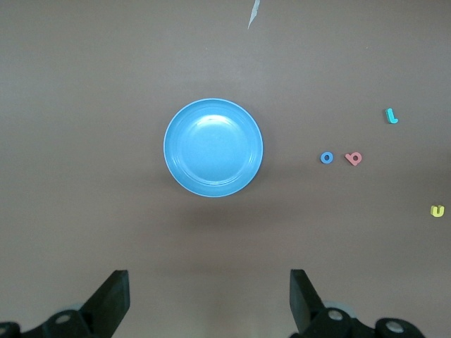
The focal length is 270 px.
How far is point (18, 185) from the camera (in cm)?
58.4
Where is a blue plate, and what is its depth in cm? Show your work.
Position in the image: (213, 142)
Edge pixels: (163, 147), (262, 147)
Size in the image = 262 - 163 = 99 px
True size: about 19.6 cm
Depth = focal length * true size / size in the image = 270 * 19.6 / 99 = 53.5 cm
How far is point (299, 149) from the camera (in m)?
0.565
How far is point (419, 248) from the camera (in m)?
0.607
